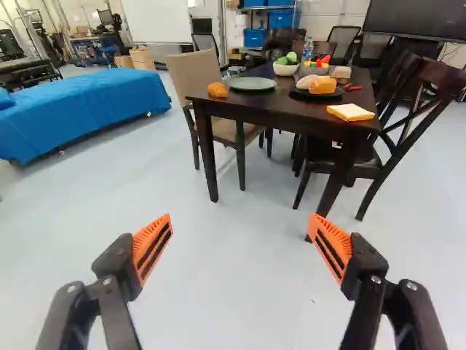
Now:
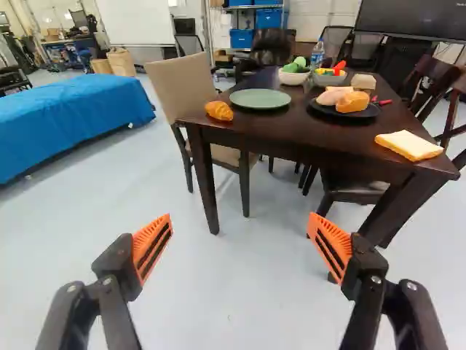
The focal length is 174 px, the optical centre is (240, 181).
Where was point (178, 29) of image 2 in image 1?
[195, 29]
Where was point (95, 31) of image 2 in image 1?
[120, 29]
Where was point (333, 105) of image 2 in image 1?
[307, 88]
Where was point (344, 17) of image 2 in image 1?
[354, 17]
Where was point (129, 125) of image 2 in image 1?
[148, 114]
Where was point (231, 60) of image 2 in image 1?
[244, 58]
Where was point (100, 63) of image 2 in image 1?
[123, 59]
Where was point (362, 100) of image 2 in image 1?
[328, 84]
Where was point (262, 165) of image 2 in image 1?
[262, 152]
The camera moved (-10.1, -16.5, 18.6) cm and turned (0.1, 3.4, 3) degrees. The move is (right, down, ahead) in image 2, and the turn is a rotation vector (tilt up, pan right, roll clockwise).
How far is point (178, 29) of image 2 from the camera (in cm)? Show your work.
In image 1: (195, 29)
Lens distortion: small
Corrected for the turn = (195, 29) rotated by (-0.1, -3.4, -3) degrees = (176, 30)
Disparity in x = 176 - 178 = -2 px, too small to triangulate
Estimated depth: about 384.0 cm
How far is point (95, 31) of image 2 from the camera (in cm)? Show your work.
In image 1: (120, 29)
Lens distortion: too large to triangulate
Estimated depth: about 471.3 cm
